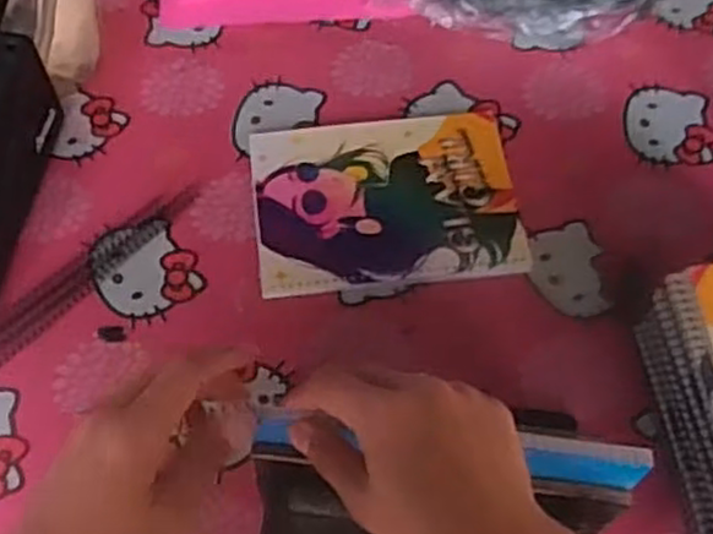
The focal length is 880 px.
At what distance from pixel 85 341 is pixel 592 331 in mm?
361

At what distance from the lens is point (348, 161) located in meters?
0.690

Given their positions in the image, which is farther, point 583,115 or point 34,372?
point 583,115

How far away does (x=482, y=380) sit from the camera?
0.616 m

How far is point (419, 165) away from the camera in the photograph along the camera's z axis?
27.20 inches

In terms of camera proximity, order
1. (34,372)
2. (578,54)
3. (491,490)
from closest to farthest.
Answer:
(491,490) → (34,372) → (578,54)

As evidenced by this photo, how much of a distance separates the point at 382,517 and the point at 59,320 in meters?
0.338

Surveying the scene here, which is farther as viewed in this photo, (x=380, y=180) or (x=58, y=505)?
(x=380, y=180)

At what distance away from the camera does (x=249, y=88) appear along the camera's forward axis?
74.1cm

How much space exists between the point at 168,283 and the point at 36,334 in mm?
98

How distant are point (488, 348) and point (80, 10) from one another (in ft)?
1.627

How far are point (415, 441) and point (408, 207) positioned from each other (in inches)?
12.79

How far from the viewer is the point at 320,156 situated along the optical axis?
691 millimetres

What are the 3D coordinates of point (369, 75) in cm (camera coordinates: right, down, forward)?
(1.1, -16.3, 74.9)

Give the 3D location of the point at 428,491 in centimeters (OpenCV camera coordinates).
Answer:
(3.0, 9.4, 36.4)

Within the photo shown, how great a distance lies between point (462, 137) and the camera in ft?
2.314

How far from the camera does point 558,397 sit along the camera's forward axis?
0.610 meters

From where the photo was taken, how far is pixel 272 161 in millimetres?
692

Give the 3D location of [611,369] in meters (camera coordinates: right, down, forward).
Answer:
(0.179, 0.072, 0.615)

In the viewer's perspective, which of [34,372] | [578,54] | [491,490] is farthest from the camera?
[578,54]

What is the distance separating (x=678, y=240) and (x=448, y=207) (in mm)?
175

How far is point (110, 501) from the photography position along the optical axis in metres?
0.375

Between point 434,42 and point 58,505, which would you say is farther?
point 434,42
